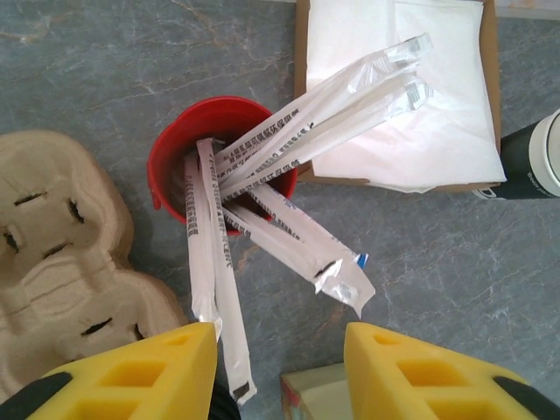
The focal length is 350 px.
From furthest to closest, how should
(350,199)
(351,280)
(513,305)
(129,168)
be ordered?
(513,305) → (350,199) → (129,168) → (351,280)

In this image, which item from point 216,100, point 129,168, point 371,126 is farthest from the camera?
point 129,168

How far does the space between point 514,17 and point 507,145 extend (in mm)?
224

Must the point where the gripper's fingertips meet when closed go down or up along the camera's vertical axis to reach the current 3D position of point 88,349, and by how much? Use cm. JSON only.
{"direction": "down", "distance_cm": 6.3}

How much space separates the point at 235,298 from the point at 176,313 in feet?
0.241

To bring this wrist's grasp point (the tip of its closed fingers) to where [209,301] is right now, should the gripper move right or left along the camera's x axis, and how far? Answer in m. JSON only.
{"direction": "left", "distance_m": 0.031}

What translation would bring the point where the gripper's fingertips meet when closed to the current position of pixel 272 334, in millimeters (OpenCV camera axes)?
(-4, 88, 248)

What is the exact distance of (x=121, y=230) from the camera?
9.37 inches

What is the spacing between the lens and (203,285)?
16.2 centimetres

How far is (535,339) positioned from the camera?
41.1cm

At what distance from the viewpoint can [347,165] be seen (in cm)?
31.4

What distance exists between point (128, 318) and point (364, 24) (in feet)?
1.127

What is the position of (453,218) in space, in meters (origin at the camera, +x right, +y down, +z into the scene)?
(0.208, 0.009, 0.399)

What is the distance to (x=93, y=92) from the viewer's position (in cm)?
32.4

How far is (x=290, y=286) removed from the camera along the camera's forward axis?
1.147 feet

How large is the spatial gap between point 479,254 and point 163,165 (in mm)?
367

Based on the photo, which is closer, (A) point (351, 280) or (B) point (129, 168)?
(A) point (351, 280)

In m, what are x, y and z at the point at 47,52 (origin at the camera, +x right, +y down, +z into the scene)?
(-0.213, -0.148, 0.318)

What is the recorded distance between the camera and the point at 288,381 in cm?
32.2

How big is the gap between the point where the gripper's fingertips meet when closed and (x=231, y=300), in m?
0.082

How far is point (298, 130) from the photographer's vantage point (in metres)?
0.204

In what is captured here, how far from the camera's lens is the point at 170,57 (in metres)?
0.343

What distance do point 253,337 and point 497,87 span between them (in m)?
0.365

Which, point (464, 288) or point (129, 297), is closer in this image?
point (129, 297)

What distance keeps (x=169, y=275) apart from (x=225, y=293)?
0.562 ft

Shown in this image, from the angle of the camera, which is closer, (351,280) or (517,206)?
(351,280)

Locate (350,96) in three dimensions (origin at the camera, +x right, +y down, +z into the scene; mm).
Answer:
(39, -59, 177)
